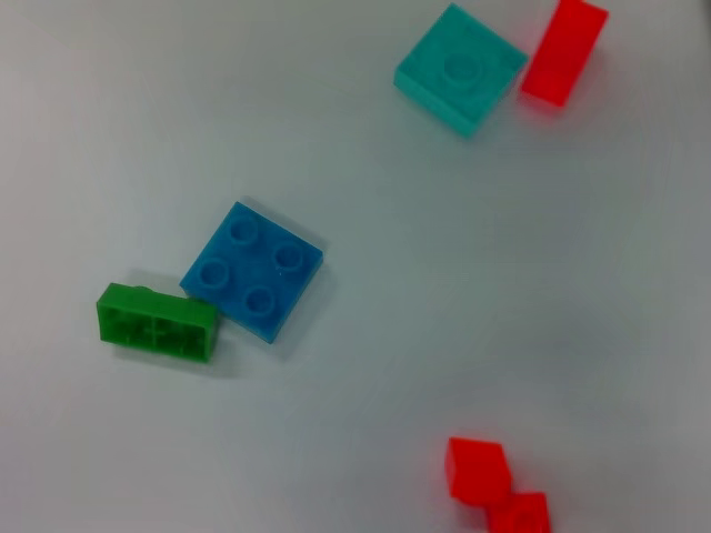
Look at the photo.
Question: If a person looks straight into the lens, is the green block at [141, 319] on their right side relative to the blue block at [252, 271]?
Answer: yes

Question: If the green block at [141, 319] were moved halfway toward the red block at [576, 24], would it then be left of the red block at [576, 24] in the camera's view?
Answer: yes

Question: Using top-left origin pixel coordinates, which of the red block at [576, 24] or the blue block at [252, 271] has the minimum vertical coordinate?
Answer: the red block

